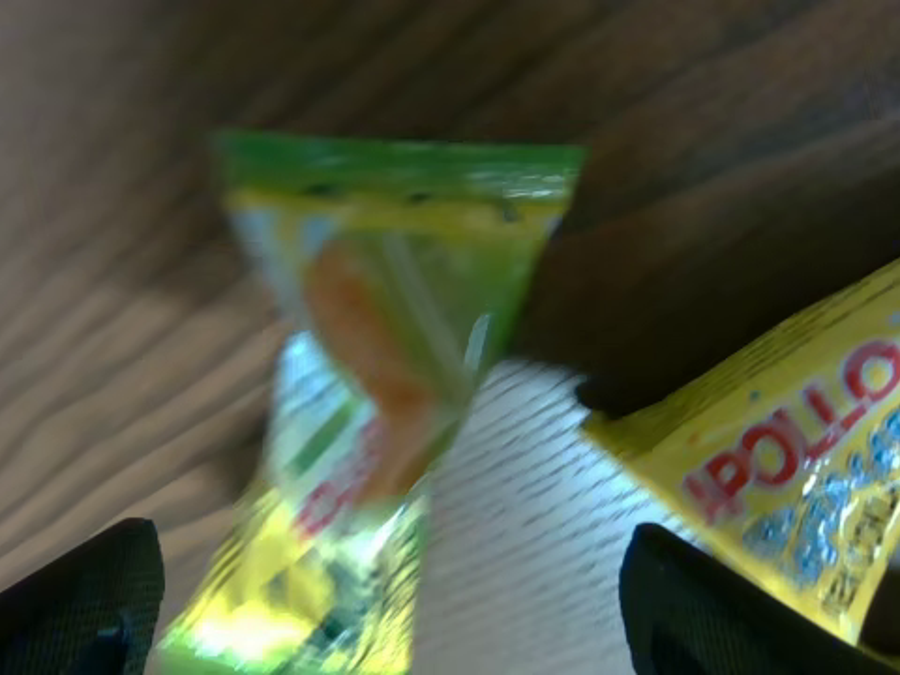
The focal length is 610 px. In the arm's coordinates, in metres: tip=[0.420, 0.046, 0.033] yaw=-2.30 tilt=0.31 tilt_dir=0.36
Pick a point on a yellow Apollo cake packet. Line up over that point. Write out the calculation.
Yellow Apollo cake packet: at (797, 449)
Where the gripper would land: (400, 510)
Gap right in the image ≈ 0.060 m
Gap up in the image ≈ 0.018 m
Image right, in the arm's axes = (cos(yaw), sin(yaw)) = (cos(-2.30), sin(-2.30)) = (-0.666, -0.746)
Image up, in the arm's axes = (-sin(yaw), cos(yaw)) = (0.746, -0.666)
Move = gap right * image right + gap up * image up = 0.060 * (-0.666, -0.746) + 0.018 * (0.746, -0.666) = (-0.027, -0.057) m
New position = tip + move = (0.420, 0.046) + (-0.027, -0.057) = (0.393, -0.011) m
Length of the move = sqrt((-0.027)^2 + (-0.057)^2) = 0.063 m
Lined up before moving (within 0.02 m)? 0.063 >= 0.02, so no
